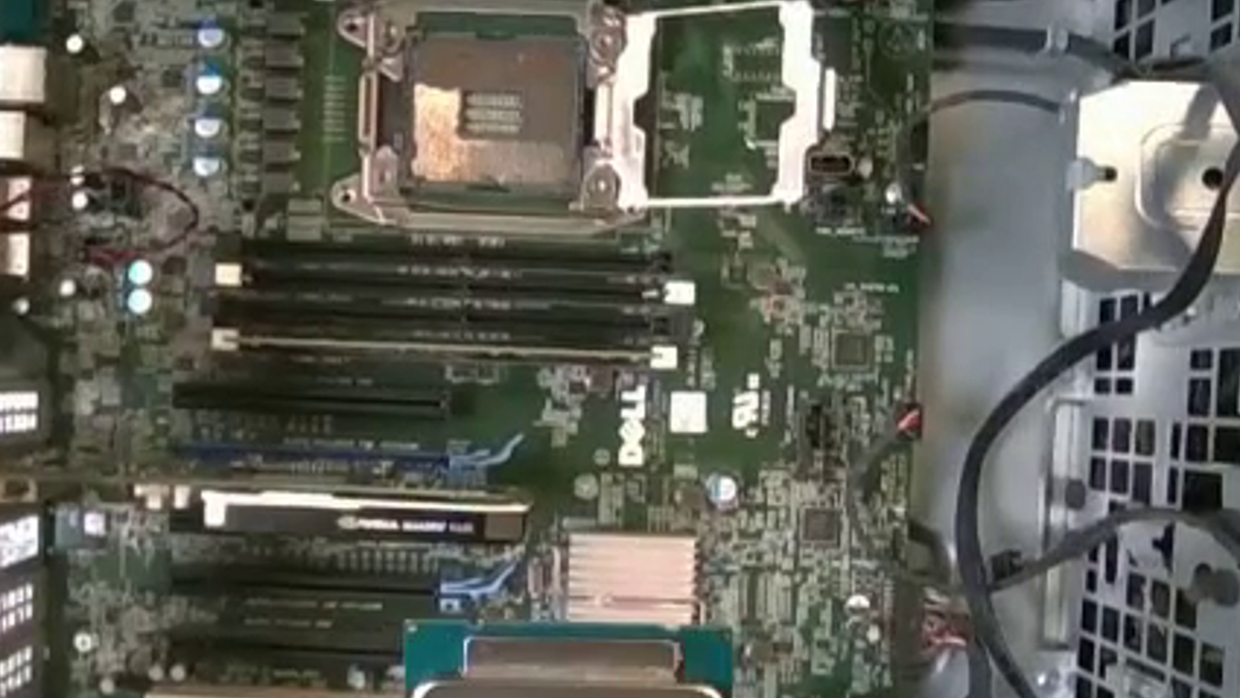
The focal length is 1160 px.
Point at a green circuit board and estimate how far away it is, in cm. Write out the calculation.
Location: (471, 322)
Endpoints: (36, 312), (914, 321)
Span in the image = sqrt((914 - 36)^2 + (321 - 312)^2) = 878 px
Real span ≈ 29.1 cm
Depth = focal length * real span / span in the image = 1160 * 29.1 / 878 = 38.4 cm
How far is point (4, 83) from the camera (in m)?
0.348
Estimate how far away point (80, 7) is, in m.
0.376
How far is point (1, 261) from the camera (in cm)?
36.4
